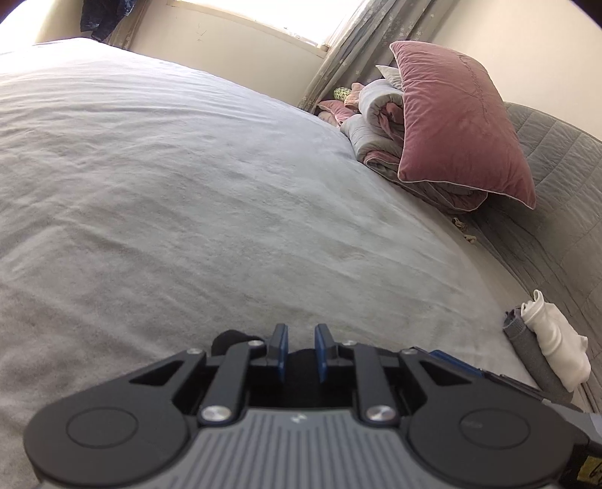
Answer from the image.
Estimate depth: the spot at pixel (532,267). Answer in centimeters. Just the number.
62.1
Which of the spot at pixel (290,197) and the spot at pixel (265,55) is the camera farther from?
spot at pixel (265,55)
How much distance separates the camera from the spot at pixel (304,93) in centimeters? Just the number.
187.3
